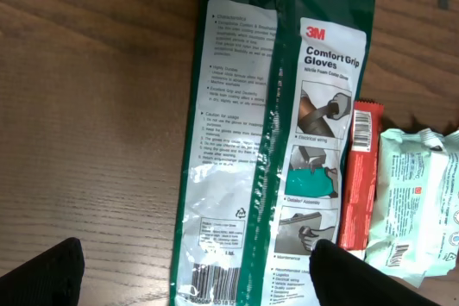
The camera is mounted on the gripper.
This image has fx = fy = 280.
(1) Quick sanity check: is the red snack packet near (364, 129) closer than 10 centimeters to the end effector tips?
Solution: No
